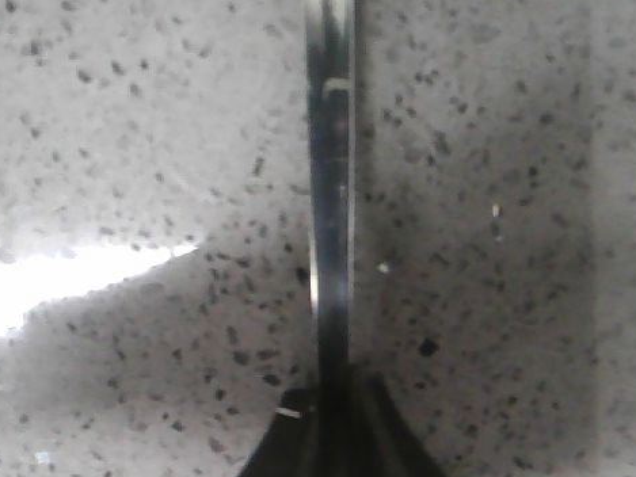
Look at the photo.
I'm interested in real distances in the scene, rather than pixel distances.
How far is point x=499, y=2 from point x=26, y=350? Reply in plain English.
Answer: Measured in 3D, the distance from point x=499, y=2 to point x=26, y=350 is 10.1 cm.
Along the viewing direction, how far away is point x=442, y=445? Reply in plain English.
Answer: By my estimate, point x=442, y=445 is 12.8 cm from the camera.
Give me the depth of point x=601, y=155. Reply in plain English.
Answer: Point x=601, y=155 sits 11.8 cm from the camera.
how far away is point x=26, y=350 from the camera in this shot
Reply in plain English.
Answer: Along the camera's viewing axis, point x=26, y=350 is 12.0 cm out.
